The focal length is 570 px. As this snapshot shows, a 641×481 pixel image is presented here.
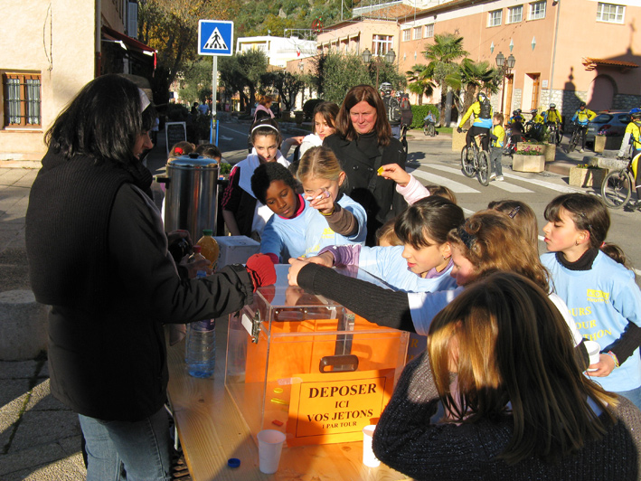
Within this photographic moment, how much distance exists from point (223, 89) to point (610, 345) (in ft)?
195

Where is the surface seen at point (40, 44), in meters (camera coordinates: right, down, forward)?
(-6.50, -4.54, 13.16)

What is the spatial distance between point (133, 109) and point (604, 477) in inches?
65.4

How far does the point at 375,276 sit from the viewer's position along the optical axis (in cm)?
264

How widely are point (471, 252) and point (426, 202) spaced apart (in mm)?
537

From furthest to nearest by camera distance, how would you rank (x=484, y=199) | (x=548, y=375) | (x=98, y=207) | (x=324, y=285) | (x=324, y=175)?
(x=484, y=199), (x=324, y=175), (x=324, y=285), (x=98, y=207), (x=548, y=375)

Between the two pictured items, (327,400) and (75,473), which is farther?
(75,473)

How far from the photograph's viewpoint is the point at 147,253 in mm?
1720

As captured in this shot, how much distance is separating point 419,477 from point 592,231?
1789mm

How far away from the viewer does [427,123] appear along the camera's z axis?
32.0m

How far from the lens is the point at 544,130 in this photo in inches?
884

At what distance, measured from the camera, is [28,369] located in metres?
4.22

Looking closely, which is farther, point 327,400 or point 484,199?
point 484,199

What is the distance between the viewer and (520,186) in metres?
14.0

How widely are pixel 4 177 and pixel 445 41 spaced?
31230 millimetres

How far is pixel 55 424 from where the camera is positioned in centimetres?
362

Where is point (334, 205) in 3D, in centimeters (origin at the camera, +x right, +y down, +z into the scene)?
(7, -17, 281)

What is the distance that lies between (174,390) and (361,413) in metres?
0.78

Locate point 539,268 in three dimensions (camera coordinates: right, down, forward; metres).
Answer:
(0.75, 0.10, 1.94)

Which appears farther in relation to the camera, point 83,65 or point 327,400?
point 83,65

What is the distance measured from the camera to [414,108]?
3666 cm

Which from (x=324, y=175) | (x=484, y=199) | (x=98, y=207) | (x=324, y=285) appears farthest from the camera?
(x=484, y=199)

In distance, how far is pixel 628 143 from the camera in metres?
11.8
